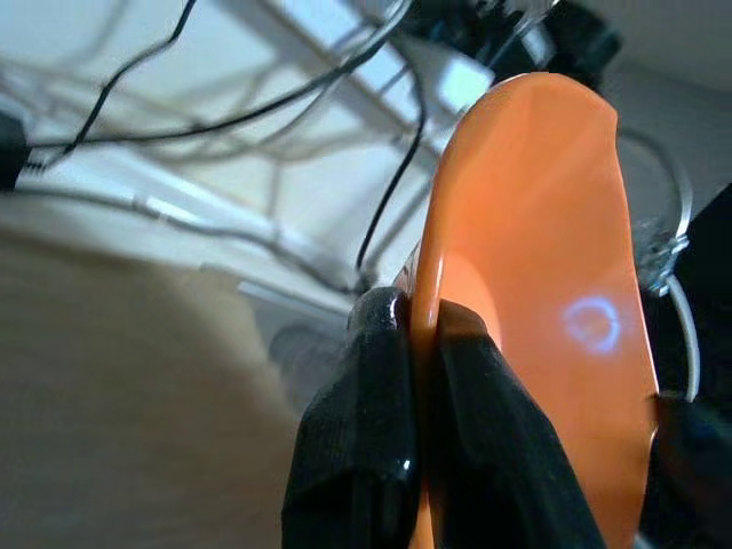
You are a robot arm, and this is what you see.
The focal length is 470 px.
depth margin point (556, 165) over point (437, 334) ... 89 mm
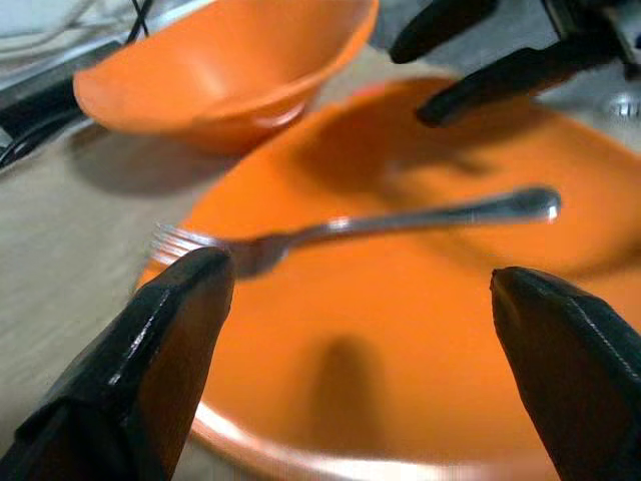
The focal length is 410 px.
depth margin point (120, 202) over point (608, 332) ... 192 mm
